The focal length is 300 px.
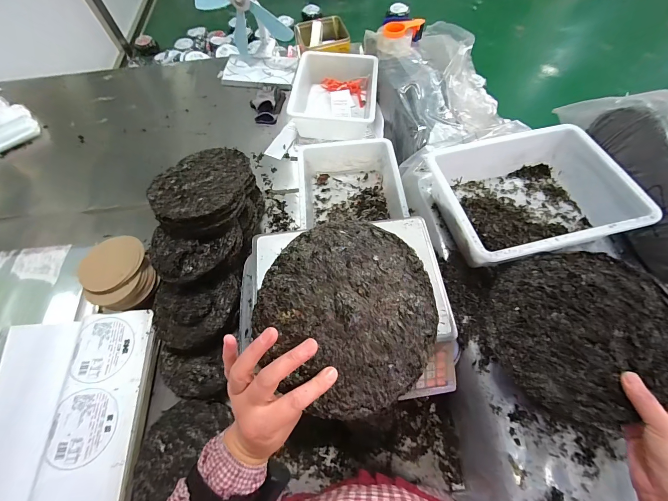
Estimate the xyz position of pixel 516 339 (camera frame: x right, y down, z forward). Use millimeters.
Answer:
(237, 117, 387)

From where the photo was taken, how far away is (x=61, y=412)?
0.634m

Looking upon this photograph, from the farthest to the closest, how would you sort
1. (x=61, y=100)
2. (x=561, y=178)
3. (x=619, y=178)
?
(x=61, y=100)
(x=561, y=178)
(x=619, y=178)

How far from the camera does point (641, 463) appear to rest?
297 millimetres

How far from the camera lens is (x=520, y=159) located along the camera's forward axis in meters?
0.712

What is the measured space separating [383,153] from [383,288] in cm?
68.1

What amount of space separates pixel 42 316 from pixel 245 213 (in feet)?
2.251

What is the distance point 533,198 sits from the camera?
69.8 cm

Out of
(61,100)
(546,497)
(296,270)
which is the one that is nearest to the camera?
(296,270)

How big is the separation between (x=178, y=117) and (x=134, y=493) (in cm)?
115.9

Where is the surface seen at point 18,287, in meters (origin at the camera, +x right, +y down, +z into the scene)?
(-0.847, 0.099, 0.796)

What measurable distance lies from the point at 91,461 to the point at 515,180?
1.114 meters

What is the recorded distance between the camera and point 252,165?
99.3cm

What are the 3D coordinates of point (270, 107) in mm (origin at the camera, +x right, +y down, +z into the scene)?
(-234, -526, 1095)

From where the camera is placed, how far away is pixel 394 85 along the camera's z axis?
3.186 ft

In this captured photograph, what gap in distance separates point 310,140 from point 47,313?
0.961 meters

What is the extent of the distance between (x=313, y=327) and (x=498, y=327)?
267mm

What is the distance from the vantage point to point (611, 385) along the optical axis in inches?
13.30

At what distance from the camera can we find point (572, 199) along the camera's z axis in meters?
0.682

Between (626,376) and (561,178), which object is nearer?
(626,376)

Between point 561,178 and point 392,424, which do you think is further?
point 561,178

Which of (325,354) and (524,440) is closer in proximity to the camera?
(325,354)

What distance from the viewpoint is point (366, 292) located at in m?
0.318
